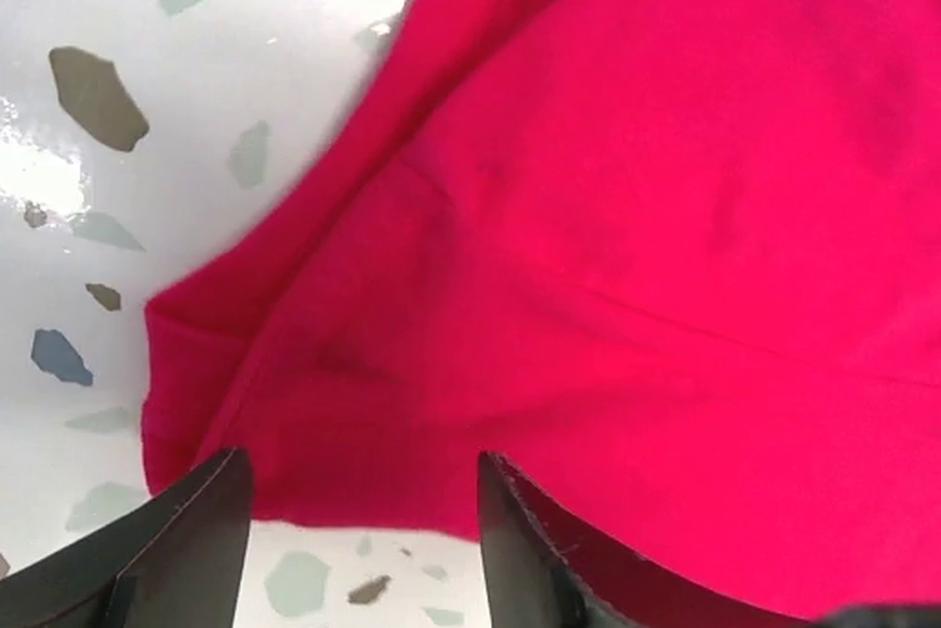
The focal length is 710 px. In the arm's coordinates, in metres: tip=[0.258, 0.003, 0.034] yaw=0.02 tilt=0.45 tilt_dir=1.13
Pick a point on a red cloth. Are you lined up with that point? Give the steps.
Red cloth: at (630, 235)
Where the gripper would land: (344, 405)
Error right in the picture ~ 0.068 m
Error up in the picture ~ 0.040 m
Picture right, in the arm's axes = (cos(yaw), sin(yaw)) = (cos(0.02), sin(0.02)) = (1.000, 0.020)
Picture up, in the arm's axes = (-sin(yaw), cos(yaw)) = (-0.020, 1.000)
Move = error right * picture right + error up * picture up = 0.068 * (1.000, 0.020) + 0.040 * (-0.020, 1.000) = (0.067, 0.041) m
New position = tip + move = (0.258, 0.003) + (0.067, 0.041) = (0.325, 0.044) m
Distance to move = sqrt(0.067**2 + 0.041**2) = 0.079 m
Lined up (within 0.02 m)? 0.079 >= 0.02, so no
